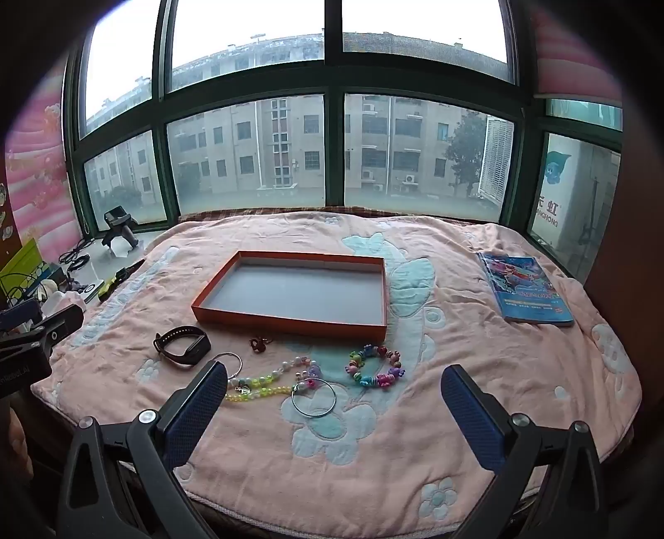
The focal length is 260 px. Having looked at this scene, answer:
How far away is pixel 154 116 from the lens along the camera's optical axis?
0.568 metres

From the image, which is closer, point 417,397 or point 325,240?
point 417,397

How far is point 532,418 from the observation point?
208mm

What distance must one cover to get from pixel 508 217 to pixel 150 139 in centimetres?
130.7

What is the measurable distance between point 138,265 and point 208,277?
0.273 meters

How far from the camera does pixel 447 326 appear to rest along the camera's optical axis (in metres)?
0.358

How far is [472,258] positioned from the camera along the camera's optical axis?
1.748 ft

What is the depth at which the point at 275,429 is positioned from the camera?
0.767 ft

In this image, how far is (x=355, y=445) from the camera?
218mm

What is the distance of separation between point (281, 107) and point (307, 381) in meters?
0.729

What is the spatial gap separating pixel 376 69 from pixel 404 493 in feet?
2.765

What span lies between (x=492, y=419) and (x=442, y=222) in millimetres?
702

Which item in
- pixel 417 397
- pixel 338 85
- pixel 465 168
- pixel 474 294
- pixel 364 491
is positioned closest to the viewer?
pixel 364 491

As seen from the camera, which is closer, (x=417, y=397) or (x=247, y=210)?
(x=417, y=397)

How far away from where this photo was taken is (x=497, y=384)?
25.9 cm

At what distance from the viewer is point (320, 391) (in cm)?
27.8

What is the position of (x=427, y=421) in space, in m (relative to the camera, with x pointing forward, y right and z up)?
(0.234, 0.102, -0.144)

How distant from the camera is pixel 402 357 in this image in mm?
316

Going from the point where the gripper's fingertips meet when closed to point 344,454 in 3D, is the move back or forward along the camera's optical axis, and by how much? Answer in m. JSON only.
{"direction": "forward", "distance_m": 0.082}

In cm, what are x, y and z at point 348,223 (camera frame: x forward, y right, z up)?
(68.3, 4.2, 17.3)

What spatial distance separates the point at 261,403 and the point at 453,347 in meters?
0.262

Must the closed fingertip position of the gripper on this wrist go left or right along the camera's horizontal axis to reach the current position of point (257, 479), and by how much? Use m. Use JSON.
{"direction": "left", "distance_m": 0.072}

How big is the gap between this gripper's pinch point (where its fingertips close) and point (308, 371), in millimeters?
179

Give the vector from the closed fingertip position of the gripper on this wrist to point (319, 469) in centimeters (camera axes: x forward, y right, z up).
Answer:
(6.8, -1.4, -13.6)

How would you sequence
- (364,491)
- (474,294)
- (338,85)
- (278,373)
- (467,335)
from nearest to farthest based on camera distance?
(364,491)
(278,373)
(467,335)
(474,294)
(338,85)

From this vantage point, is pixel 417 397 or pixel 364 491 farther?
pixel 417 397

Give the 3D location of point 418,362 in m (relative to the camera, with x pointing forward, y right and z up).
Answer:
(0.307, 0.111, -0.098)
